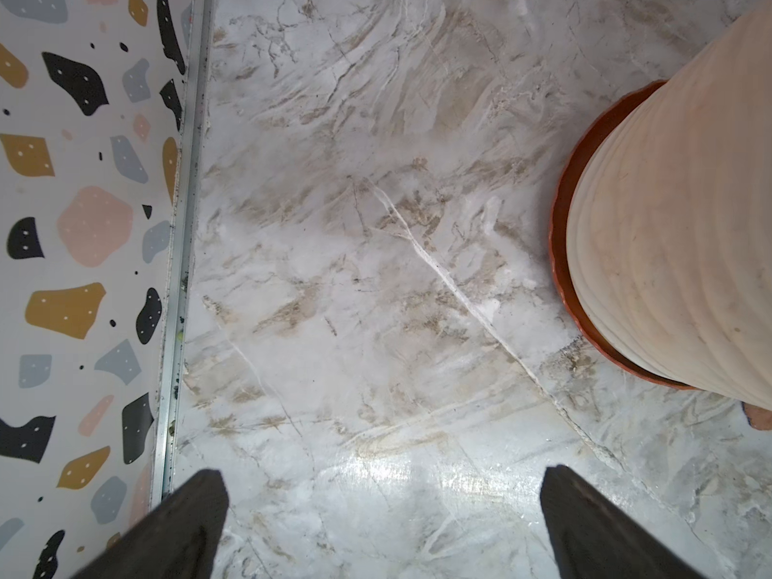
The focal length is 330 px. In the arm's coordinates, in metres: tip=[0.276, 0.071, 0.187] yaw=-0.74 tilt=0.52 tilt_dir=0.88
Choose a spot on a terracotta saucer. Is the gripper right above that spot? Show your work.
Terracotta saucer: at (638, 371)
Spot straight below the gripper: (391, 374)
Gap right in the image ≈ 0.185 m
Gap up in the image ≈ 0.006 m
Image right, in the arm's axes = (cos(yaw), sin(yaw)) = (cos(-0.74), sin(-0.74)) = (0.738, -0.674)
Image up, in the arm's axes = (-sin(yaw), cos(yaw)) = (0.674, 0.738)
Move = gap right * image right + gap up * image up = 0.185 * (0.738, -0.674) + 0.006 * (0.674, 0.738) = (0.141, -0.120) m
New position = tip + move = (0.276, 0.071) + (0.141, -0.120) = (0.417, -0.049) m
Length of the move = sqrt(0.141^2 + (-0.120)^2) = 0.185 m
Lined up (within 0.02 m)? 0.185 >= 0.02, so no
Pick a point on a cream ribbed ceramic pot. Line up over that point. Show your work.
Cream ribbed ceramic pot: at (716, 284)
Spot straight below the gripper: (391, 374)
Gap right in the image ≈ 0.131 m
Gap up in the image ≈ 0.057 m
Image right, in the arm's axes = (cos(yaw), sin(yaw)) = (cos(-0.74), sin(-0.74)) = (0.738, -0.674)
Image up, in the arm's axes = (-sin(yaw), cos(yaw)) = (0.674, 0.738)
Move = gap right * image right + gap up * image up = 0.131 * (0.738, -0.674) + 0.057 * (0.674, 0.738) = (0.135, -0.046) m
New position = tip + move = (0.276, 0.071) + (0.135, -0.046) = (0.411, 0.025) m
Length of the move = sqrt(0.135^2 + (-0.046)^2) = 0.143 m
Already lined up (within 0.02 m)? 0.143 >= 0.02, so no
